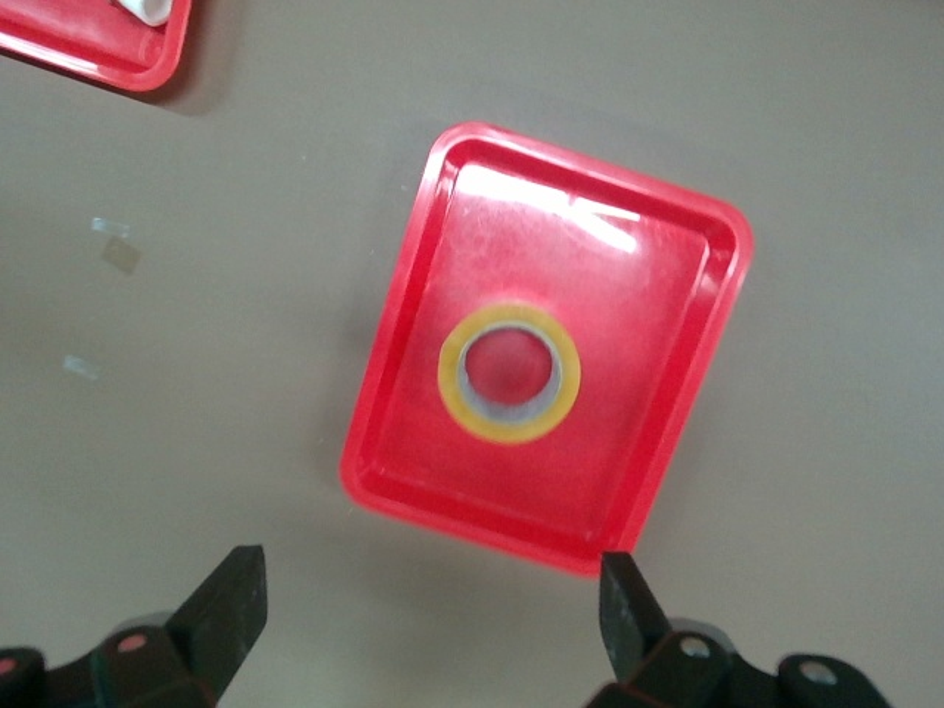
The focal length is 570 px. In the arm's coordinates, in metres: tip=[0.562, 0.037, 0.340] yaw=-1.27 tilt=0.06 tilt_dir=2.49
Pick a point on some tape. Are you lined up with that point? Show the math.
Tape: at (508, 373)
Where the gripper would land: (478, 366)
Gap right in the image ≈ 0.025 m
Gap up in the image ≈ -0.008 m
Image right, in the arm's axes = (cos(yaw), sin(yaw)) = (cos(-1.27), sin(-1.27)) = (0.296, -0.955)
Image up, in the arm's axes = (-sin(yaw), cos(yaw)) = (0.955, 0.296)
Move = gap right × image right + gap up × image up = 0.025 × (0.296, -0.955) + (-0.008) × (0.955, 0.296) = (0.000, -0.026) m
New position = tip + move = (0.562, 0.037) + (0.000, -0.026) = (0.562, 0.011) m
Length of the move = √(0.000² + (-0.026)²) = 0.026 m
Lined up (within 0.02 m)? 0.026 ≥ 0.02, so no
